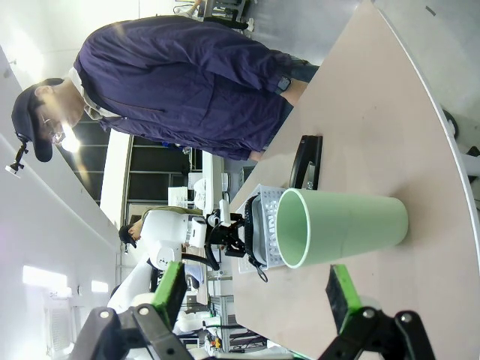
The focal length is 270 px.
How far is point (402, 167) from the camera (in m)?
0.313
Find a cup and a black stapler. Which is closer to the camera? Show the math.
Cup: at (322, 226), depth ≈ 25.1 cm
Black stapler: at (309, 153), depth ≈ 51.4 cm
Compare the depths: 25.1 < 51.4
Closer: cup
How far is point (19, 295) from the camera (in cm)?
160.9
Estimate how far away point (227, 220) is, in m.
0.729
